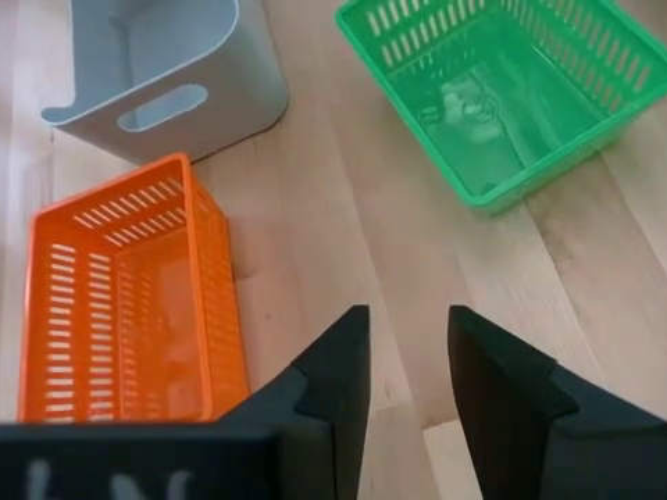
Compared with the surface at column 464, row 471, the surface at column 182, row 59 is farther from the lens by 166 millimeters.
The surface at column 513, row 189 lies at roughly 200 millimeters from the camera.
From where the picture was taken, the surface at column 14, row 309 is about 352 millimeters away.
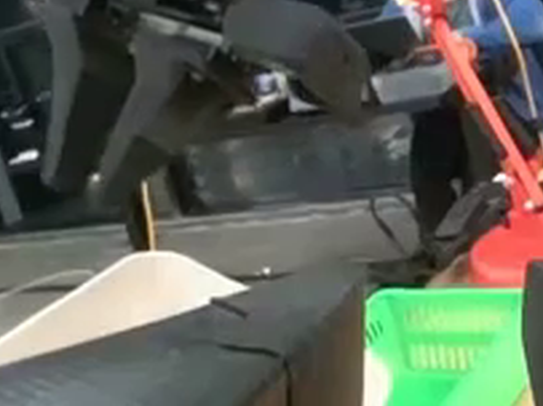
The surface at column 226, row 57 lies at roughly 360 millimeters from the camera.
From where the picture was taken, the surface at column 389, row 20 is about 2319 millimeters away.
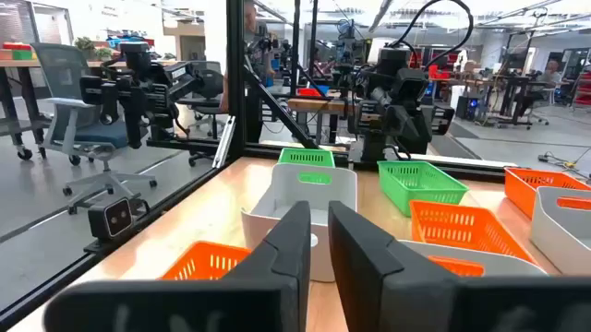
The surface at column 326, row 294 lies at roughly 335 millimeters from the camera.
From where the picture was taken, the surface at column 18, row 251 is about 1501 millimeters away.
